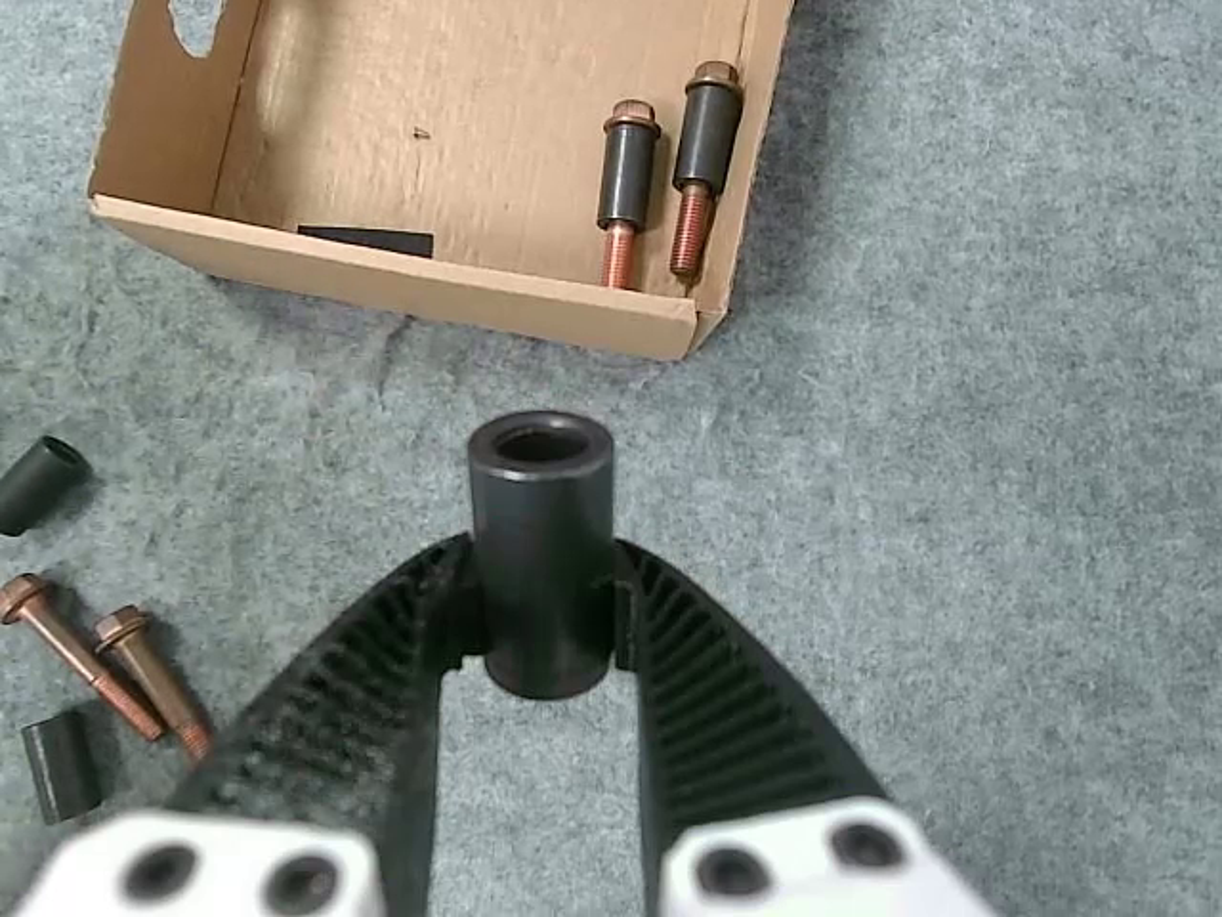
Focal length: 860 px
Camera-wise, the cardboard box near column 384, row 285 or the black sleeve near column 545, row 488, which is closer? The black sleeve.
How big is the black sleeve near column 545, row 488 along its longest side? 4.4 centimeters.
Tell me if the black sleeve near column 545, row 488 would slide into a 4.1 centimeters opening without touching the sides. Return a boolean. True
